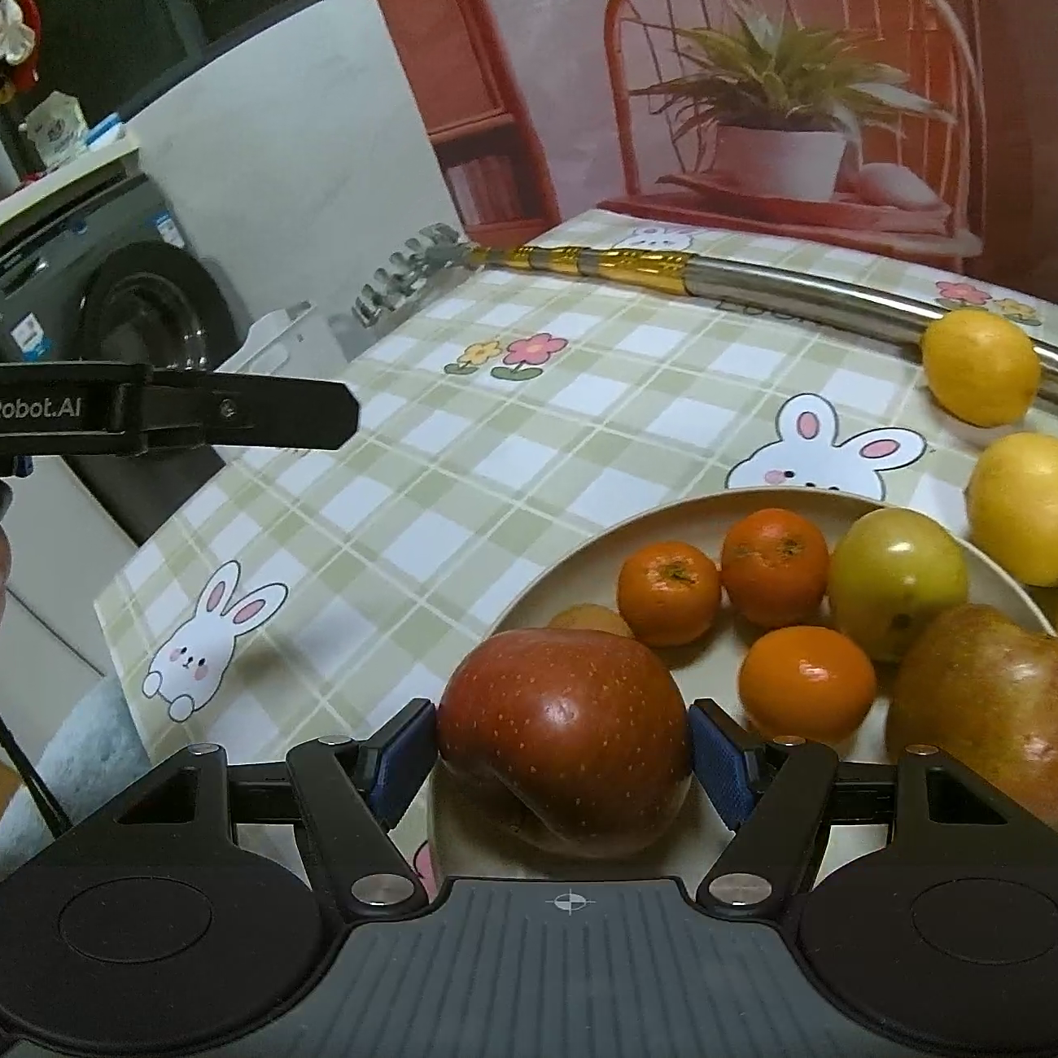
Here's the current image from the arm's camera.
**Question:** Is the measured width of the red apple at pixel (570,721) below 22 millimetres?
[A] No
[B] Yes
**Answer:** [A] No

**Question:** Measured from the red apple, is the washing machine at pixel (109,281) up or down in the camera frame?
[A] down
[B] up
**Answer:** [B] up

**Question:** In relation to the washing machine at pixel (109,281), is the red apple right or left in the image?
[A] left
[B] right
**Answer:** [B] right

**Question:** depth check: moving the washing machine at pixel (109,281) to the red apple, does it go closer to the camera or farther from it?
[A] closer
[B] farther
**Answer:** [A] closer

